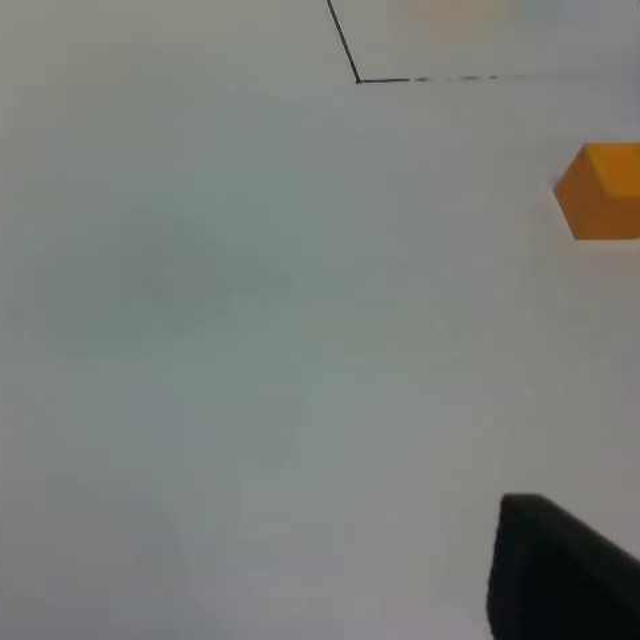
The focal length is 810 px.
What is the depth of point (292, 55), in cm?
52.5
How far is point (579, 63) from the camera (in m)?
0.544
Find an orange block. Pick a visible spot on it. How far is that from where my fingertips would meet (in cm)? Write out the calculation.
Where the fingertips would meet: at (245, 522), depth ≈ 12.4 cm
Orange block: at (599, 192), depth ≈ 43.7 cm
Forward = object depth − fingertip depth = 43.7 − 12.4 = 31.3 cm
Right of the fingertips ≈ 19.8 cm
Down from the fingertips ≈ -10.1 cm
Distance = √(forward² + right² + down²) = √(31.3² + 19.8² + (-10.1)²) = 38.4 cm
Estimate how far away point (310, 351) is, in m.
0.386
